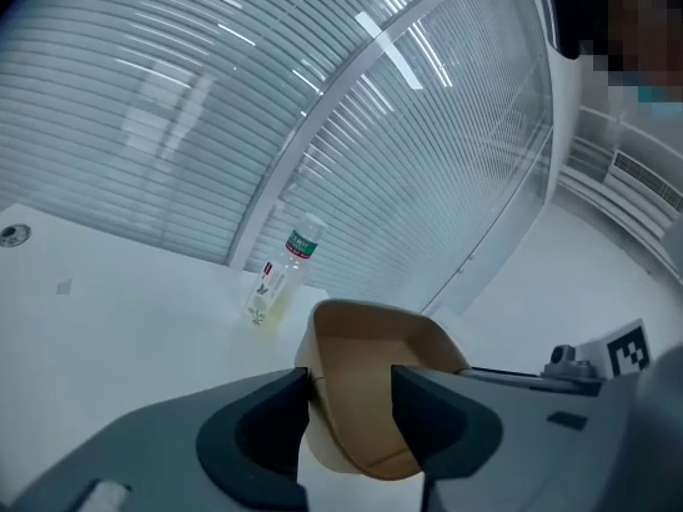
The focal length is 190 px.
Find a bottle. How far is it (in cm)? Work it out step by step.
Position in the image: (284, 275)
Edge pixels: (269, 262), (302, 280)
Span in pixels = sqrt((302 - 269)^2 + (280 - 262)^2) = 38 px
True span ≈ 5.3 cm
Distance from the camera = focal length * true span / span in pixels = 190 * 5.3 / 38 = 26.5 cm
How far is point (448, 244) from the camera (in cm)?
81.8
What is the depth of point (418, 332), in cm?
15.3
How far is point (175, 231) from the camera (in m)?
0.29
